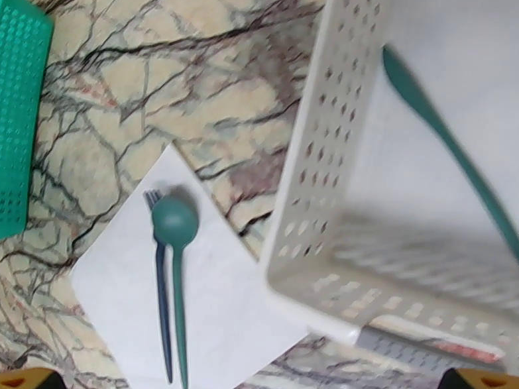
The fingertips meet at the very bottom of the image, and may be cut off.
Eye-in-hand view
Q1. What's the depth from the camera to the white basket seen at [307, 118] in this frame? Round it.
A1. In this image, the depth of the white basket seen at [307, 118] is roughly 24 centimetres.

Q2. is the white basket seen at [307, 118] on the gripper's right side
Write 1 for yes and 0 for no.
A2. 1

